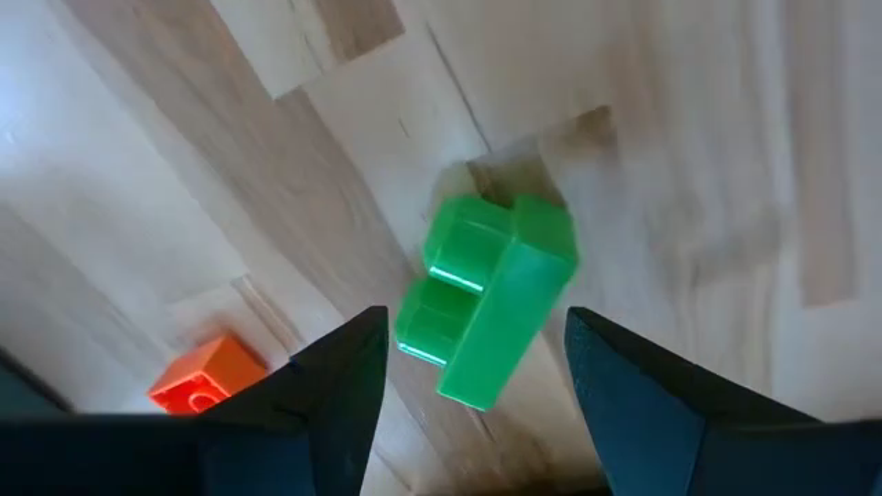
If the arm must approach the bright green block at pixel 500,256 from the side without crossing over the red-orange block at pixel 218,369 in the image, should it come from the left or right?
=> right
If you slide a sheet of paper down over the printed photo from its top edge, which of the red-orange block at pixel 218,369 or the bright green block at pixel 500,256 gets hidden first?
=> the bright green block
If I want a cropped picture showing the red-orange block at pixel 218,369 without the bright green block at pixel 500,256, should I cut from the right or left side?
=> right
